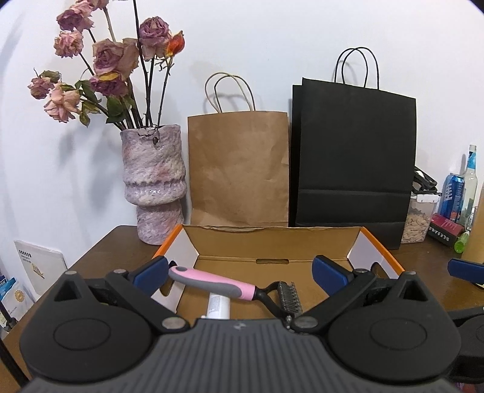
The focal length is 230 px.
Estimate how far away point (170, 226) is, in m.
0.445
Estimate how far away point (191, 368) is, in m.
0.041
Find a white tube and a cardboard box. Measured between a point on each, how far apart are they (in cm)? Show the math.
White tube: at (218, 305), depth ≈ 25.1 cm
Cardboard box: at (272, 242), depth ≈ 38.2 cm
Gap in the image plane ≈ 9.8 cm
Depth gap = 38.2 - 25.1 = 13.1 cm
Distance = √(gap in the image plane² + depth gap²) = √(9.8² + 13.1²) = 16.4 cm
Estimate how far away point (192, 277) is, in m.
0.262
